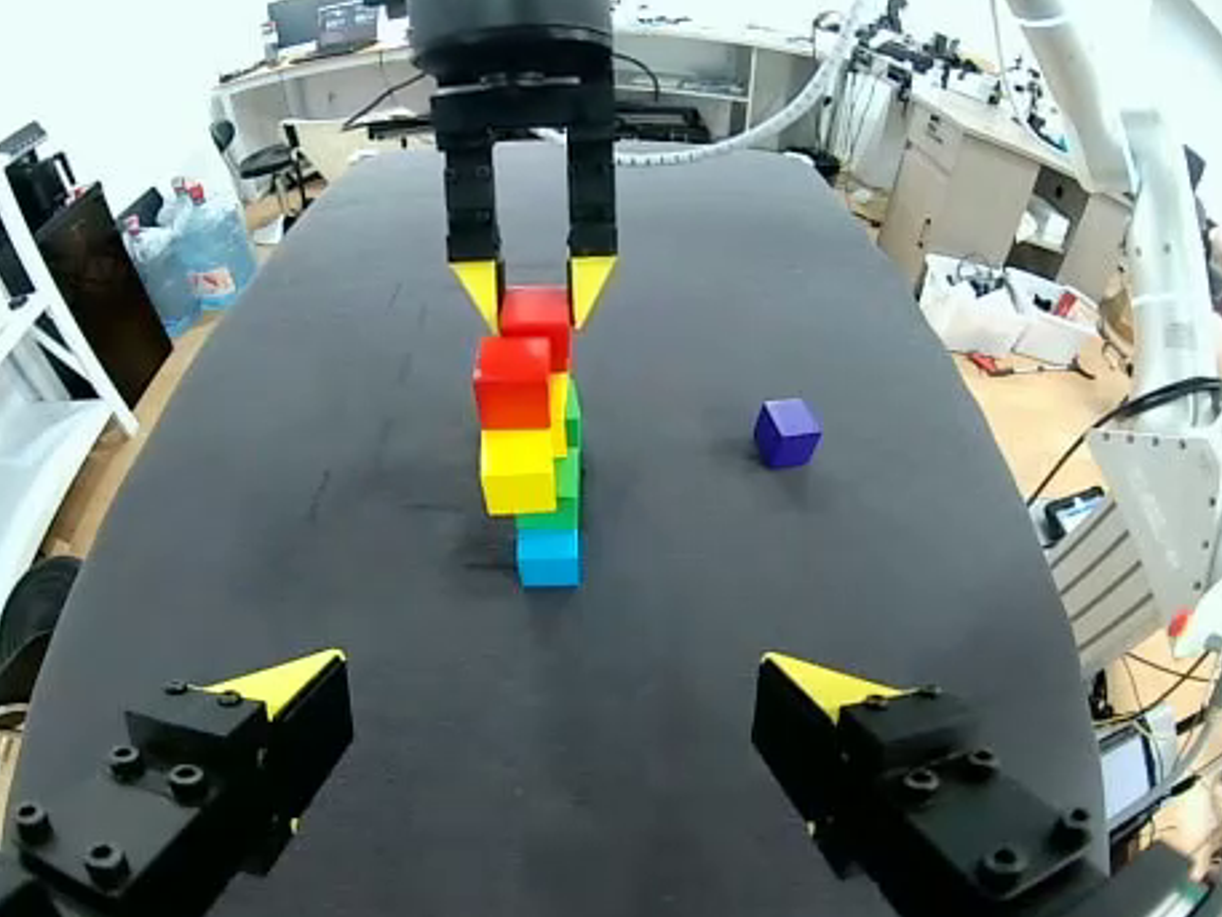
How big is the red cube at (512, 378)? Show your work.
Physical size ≈ 3.9 cm
Edges: (512, 338), (512, 429)
Size in the image = 429 - 338 = 91 px
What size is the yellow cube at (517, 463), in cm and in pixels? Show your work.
Physical size ≈ 3.6 cm
Edges: (517, 431), (517, 514)
Size in the image = 514 - 431 = 83 px
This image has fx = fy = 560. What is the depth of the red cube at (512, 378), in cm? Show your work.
Distance from the camera = focal length * physical size / size in the image = 560 * 3.9 / 91 = 24.0 cm
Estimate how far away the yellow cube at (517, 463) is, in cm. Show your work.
Distance from the camera = focal length * physical size / size in the image = 560 * 3.6 / 83 = 24.3 cm
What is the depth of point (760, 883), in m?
0.19
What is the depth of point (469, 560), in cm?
30.4
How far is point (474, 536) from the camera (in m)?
0.32
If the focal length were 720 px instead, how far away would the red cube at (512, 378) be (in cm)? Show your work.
Distance from the camera = focal length * physical size / size in the image = 720 * 3.9 / 91 = 30.9 cm
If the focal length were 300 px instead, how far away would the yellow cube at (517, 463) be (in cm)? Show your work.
Distance from the camera = focal length * physical size / size in the image = 300 * 3.6 / 83 = 13.0 cm
